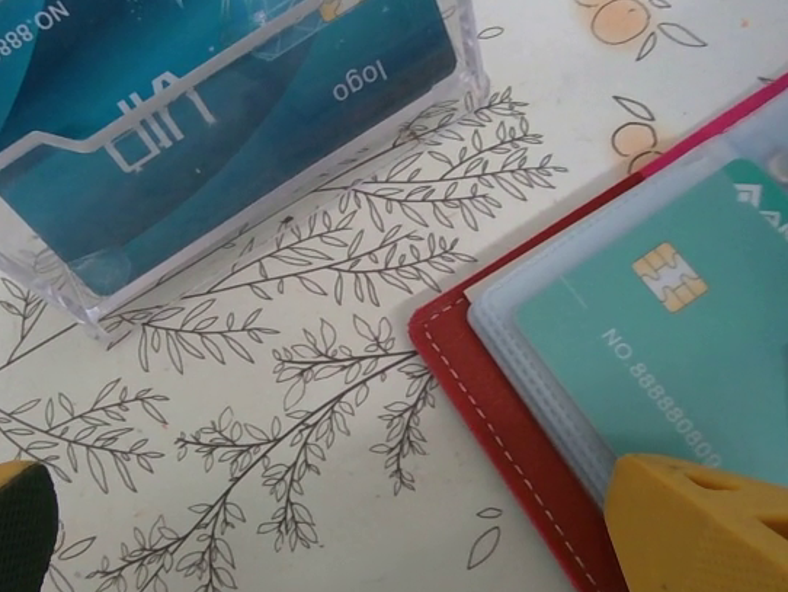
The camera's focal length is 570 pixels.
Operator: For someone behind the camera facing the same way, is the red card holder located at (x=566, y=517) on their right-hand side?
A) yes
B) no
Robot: A)
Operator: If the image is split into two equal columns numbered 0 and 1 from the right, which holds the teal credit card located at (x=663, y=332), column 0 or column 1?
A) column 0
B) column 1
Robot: A)
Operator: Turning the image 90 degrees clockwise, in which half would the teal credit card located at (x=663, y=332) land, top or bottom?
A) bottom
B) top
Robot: A)
